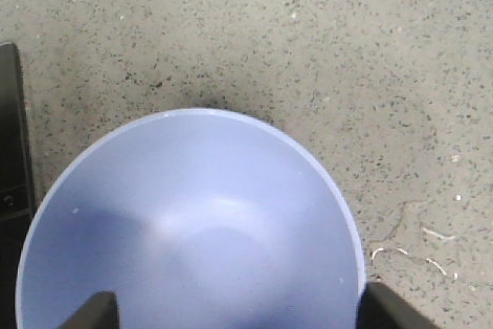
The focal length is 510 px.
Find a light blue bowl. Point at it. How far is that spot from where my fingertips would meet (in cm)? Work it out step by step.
Where the fingertips would meet: at (243, 324), depth: about 11.7 cm
Light blue bowl: at (196, 212), depth: about 28.6 cm
Ahead = object depth - fingertip depth = 28.6 - 11.7 = 16.9 cm
Right of the fingertips: about -2.6 cm
Down from the fingertips: about -1.7 cm
Total distance = sqrt(ahead^2 + right^2 + down^2) = sqrt(16.9^2 + (-2.6)^2 + (-1.7)^2) = 17.2 cm
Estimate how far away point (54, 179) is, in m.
0.321
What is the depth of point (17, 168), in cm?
32.2
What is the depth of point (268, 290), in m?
0.269
